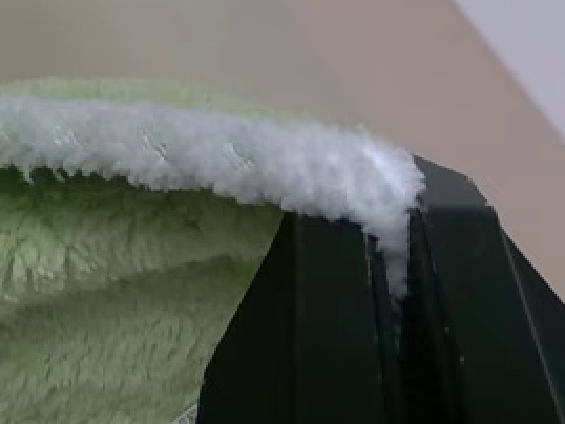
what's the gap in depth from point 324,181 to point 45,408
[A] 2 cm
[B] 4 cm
[B] 4 cm
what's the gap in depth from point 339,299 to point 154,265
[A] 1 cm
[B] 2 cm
[B] 2 cm
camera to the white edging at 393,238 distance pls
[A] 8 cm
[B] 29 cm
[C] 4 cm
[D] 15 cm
[A] 8 cm
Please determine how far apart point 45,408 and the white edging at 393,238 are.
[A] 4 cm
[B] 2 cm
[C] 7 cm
[C] 7 cm
